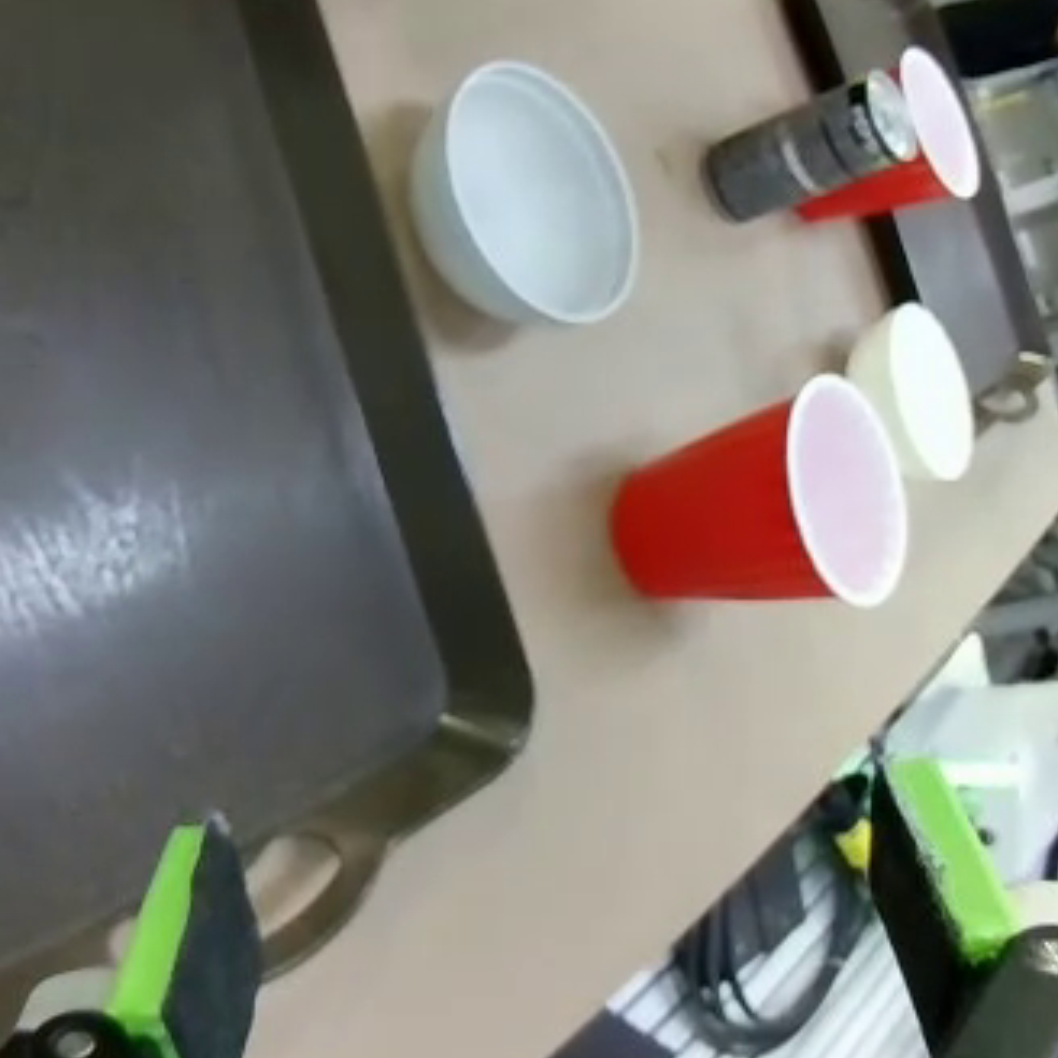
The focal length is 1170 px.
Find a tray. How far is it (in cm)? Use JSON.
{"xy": [33, 488], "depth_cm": 34.0}
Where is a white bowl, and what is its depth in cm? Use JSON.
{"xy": [520, 191], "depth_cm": 51.3}
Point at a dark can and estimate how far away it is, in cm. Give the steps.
Position in the image: (849, 133)
Opposite edges: (793, 112), (826, 192)
Apparent span = sqrt((826 - 793)^2 + (192 - 112)^2) = 87 px
Real span: about 4.9 cm
Depth = focal length * real span / apparent span = 1170 * 4.9 / 87 = 65.9 cm
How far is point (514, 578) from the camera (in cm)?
48.3
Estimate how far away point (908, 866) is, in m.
0.109
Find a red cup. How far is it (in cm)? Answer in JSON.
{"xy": [778, 504], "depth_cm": 45.9}
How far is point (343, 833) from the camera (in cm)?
38.2
